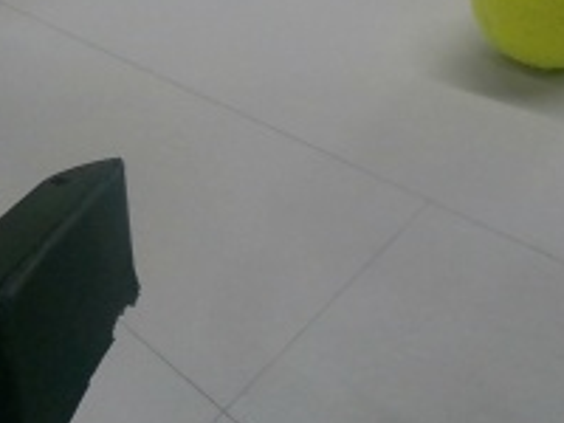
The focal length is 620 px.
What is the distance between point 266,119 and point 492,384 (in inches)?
5.28

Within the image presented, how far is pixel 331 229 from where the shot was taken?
0.197 meters

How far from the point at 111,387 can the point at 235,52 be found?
0.561ft

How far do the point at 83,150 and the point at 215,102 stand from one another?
0.184ft

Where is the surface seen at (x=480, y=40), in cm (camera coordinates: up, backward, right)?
(7.7, -26.5, 8.9)

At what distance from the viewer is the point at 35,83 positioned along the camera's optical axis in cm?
28.9

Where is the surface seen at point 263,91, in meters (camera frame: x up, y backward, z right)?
(0.051, -0.260, -0.007)

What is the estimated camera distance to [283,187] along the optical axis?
214 millimetres

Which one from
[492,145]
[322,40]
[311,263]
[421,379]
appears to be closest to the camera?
[421,379]

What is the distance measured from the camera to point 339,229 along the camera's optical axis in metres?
0.196

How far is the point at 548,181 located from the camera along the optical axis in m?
0.199

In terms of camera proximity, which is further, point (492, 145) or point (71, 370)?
point (492, 145)

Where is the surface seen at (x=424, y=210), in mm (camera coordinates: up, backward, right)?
(1, -198, 47)

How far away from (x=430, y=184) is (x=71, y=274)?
0.481ft

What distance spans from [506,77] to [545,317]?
117mm

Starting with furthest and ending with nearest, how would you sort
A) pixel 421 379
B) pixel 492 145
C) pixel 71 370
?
1. pixel 492 145
2. pixel 421 379
3. pixel 71 370

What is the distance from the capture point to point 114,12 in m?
0.334

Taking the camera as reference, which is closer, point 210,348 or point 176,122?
point 210,348

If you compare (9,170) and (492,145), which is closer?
(492,145)

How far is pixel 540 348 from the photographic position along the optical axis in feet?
0.517

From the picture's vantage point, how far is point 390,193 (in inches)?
8.07

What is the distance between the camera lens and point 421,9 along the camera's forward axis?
293 mm
